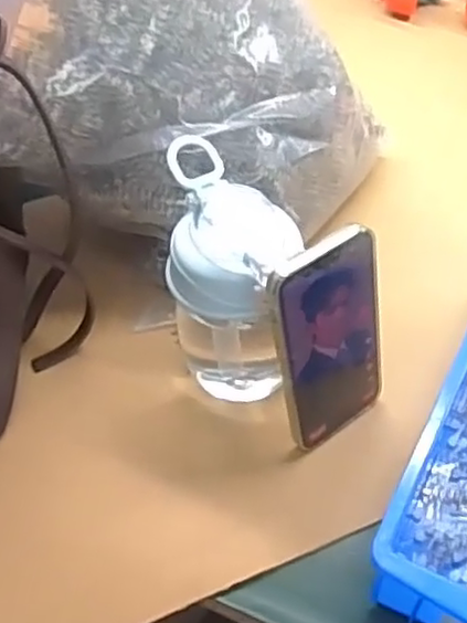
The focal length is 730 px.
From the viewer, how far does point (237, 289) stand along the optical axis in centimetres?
41.5

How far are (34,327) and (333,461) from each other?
0.23 meters

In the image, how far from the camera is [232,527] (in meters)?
0.45

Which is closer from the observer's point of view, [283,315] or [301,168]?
[283,315]

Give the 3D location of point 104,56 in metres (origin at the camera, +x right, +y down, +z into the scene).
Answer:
(-0.076, -0.155, 0.469)

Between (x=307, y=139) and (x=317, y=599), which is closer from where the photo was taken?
(x=317, y=599)

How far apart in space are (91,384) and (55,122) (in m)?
0.17

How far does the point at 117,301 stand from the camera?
1.833 ft

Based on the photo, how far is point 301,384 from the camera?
0.44 metres

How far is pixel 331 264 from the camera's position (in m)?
0.41

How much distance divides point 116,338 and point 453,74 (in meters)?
0.48

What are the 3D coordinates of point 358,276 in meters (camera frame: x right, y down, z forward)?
(0.073, -0.020, 0.422)

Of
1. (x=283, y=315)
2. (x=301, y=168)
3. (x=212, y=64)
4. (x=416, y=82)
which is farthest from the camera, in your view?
(x=416, y=82)

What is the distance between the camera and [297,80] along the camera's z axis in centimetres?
52.7

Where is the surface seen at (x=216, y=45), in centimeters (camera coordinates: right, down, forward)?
(-0.9, -17.2, 48.8)

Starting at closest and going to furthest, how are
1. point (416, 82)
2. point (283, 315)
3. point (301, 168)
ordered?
point (283, 315)
point (301, 168)
point (416, 82)

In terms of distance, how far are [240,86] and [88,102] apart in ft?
0.32

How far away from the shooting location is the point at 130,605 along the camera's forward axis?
42.5 cm

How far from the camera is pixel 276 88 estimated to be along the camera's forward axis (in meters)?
0.52

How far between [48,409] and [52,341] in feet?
0.19

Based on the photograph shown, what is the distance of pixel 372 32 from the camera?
2.700ft

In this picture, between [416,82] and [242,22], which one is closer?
[242,22]
